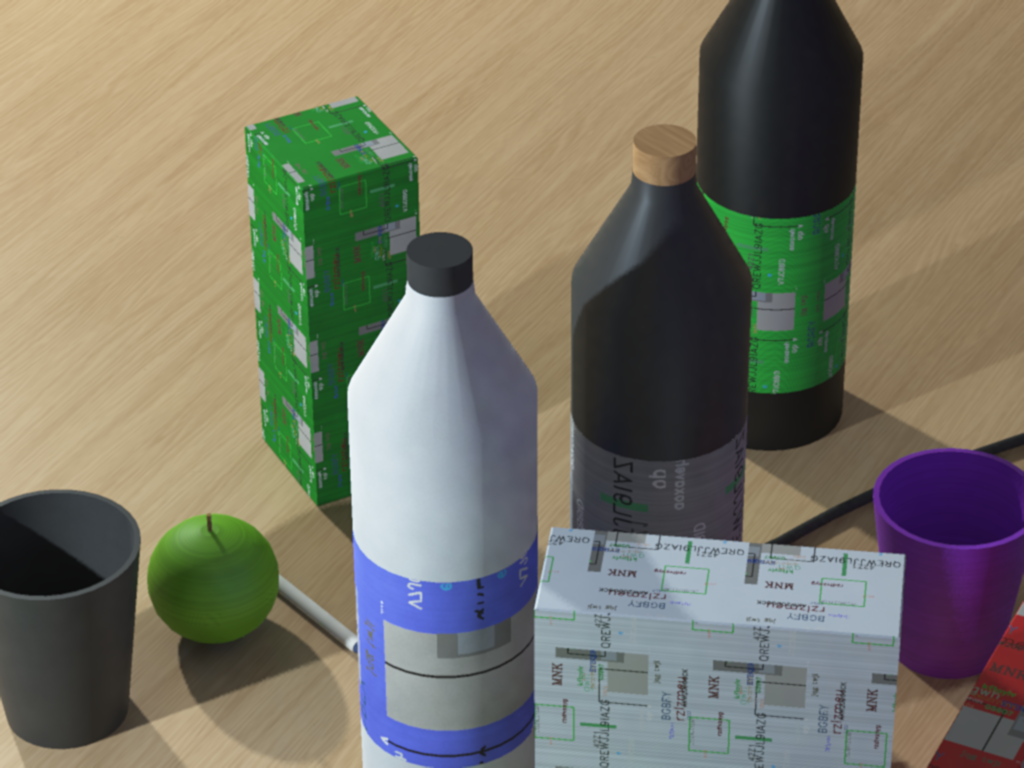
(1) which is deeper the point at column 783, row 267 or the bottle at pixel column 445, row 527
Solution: The point at column 783, row 267 is more distant.
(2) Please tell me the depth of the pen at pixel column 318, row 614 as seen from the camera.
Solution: Around 184cm.
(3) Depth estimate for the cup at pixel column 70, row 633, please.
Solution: 171cm, roughly.
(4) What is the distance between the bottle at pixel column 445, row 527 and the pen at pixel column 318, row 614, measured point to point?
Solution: About 25cm apart.
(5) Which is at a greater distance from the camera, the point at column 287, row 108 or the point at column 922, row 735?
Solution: It would be the point at column 287, row 108.
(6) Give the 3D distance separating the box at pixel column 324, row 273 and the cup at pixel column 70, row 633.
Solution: roughly 25cm
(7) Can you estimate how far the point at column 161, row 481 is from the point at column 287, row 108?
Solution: That's roughly 41cm.
